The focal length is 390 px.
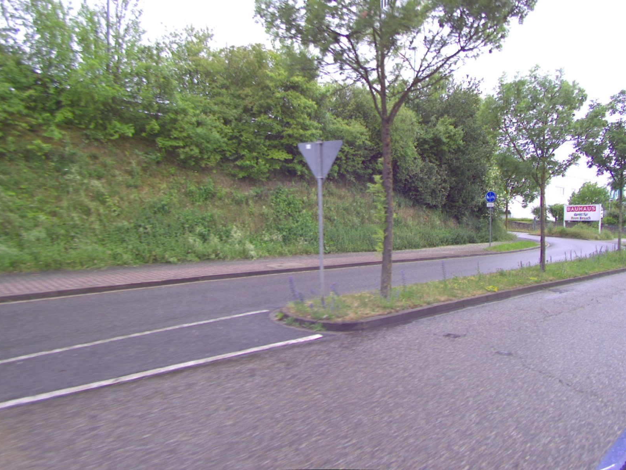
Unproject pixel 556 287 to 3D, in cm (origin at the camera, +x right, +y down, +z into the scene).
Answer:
(682, 141, 1055)

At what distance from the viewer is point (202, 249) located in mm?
12989

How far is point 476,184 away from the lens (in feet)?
83.0

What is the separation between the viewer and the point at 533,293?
9605mm

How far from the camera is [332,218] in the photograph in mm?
18549

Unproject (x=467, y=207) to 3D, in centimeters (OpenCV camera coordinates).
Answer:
(1101, -186, 2711)

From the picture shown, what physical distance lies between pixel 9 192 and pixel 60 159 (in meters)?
1.75

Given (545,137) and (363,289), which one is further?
(545,137)

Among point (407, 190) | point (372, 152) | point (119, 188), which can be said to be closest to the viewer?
point (119, 188)

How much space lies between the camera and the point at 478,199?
27608 millimetres

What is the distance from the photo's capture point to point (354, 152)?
2002 cm

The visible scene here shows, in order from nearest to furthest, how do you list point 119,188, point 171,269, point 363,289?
1. point 363,289
2. point 171,269
3. point 119,188

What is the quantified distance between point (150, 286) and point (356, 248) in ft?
33.5

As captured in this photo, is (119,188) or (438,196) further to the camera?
(438,196)

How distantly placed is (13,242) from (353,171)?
1515cm

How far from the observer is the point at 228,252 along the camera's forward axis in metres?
13.5

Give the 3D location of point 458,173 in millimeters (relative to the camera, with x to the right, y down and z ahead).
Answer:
(9614, -3883, 25105)

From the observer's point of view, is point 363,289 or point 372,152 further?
point 372,152

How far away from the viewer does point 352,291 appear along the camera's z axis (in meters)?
8.94

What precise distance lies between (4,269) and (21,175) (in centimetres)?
306

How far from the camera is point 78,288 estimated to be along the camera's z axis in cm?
802

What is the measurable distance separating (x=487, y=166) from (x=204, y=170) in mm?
18776

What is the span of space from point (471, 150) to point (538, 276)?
15509 mm
